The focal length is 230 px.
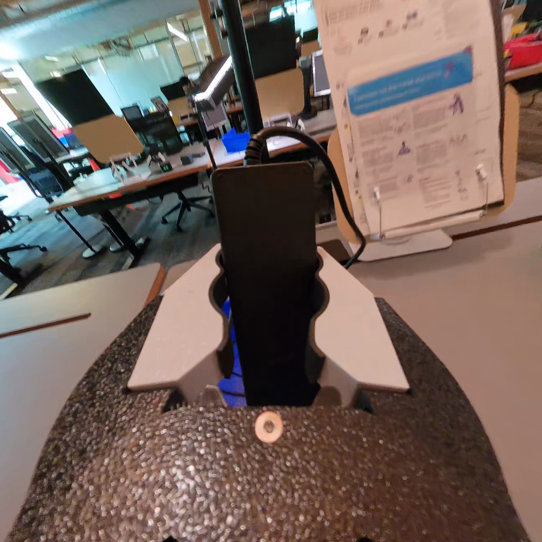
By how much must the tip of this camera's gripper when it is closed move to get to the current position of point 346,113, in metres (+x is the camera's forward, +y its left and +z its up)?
(0.266, -0.139, 0.276)

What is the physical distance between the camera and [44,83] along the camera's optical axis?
3.909 ft

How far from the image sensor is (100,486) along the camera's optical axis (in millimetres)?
42

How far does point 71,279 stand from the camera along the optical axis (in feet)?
7.443

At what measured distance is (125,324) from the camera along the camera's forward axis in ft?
1.774

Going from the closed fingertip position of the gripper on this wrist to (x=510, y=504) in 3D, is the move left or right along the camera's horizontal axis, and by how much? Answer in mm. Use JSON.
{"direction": "right", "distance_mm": 46}

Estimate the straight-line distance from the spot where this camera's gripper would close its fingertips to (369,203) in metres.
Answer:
0.378

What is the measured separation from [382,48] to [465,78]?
156 millimetres

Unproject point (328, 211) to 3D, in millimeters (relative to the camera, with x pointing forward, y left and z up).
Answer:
(2151, -546, 565)

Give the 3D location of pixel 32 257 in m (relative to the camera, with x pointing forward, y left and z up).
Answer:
(2.853, 2.995, 0.172)

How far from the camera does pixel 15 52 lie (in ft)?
15.208

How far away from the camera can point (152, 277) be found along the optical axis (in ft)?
2.151

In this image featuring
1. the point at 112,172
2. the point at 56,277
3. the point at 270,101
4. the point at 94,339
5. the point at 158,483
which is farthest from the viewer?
the point at 56,277

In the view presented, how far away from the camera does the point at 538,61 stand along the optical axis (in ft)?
4.679

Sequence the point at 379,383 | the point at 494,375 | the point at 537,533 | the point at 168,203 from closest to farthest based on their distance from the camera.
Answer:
the point at 379,383
the point at 537,533
the point at 494,375
the point at 168,203

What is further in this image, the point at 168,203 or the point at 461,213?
the point at 168,203

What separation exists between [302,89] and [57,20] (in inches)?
260.98

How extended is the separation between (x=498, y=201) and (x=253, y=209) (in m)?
0.576

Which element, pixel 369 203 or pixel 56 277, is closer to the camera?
pixel 369 203

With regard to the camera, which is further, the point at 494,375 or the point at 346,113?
the point at 346,113

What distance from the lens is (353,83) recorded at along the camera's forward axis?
16.08 inches

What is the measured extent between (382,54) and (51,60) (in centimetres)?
777.5

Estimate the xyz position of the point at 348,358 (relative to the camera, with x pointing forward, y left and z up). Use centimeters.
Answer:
(6.9, -2.3, -2.6)

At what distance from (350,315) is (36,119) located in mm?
2808

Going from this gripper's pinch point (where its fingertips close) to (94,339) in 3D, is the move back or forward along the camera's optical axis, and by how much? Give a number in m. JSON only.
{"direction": "forward", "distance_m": 0.375}

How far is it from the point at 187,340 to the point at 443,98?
0.577 meters

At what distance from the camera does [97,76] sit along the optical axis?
16.146ft
